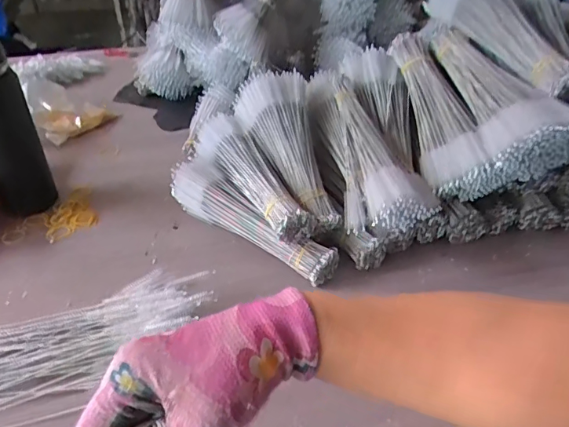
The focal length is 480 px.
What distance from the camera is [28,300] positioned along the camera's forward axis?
0.543m

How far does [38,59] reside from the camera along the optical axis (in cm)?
101.9

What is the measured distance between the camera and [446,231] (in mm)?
615

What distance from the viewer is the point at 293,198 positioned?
0.595 m

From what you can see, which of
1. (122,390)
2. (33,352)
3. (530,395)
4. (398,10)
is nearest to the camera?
(122,390)

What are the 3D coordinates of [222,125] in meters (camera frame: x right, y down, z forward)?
(-0.087, -0.123, 0.672)

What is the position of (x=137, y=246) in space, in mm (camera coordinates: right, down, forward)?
(-193, 43, 626)

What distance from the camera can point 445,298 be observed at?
0.267 m

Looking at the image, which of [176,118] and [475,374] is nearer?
[475,374]

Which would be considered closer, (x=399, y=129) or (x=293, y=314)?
(x=293, y=314)

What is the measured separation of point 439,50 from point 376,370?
52.2 cm

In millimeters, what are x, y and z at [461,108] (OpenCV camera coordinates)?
(216, -128, 586)

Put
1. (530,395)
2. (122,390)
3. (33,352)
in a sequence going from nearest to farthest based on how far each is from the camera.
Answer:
(122,390)
(530,395)
(33,352)

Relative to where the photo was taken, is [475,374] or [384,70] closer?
[475,374]

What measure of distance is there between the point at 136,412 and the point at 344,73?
58.0 cm

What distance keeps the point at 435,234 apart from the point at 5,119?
0.581m

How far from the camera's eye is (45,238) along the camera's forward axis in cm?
63.5

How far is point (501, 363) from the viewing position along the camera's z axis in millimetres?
266

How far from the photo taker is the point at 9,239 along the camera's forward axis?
2.061 feet

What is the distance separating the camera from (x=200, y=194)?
628 mm

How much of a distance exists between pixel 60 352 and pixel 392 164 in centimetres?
41.0

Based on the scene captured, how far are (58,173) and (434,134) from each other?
22.69 inches

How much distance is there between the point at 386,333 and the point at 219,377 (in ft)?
0.309
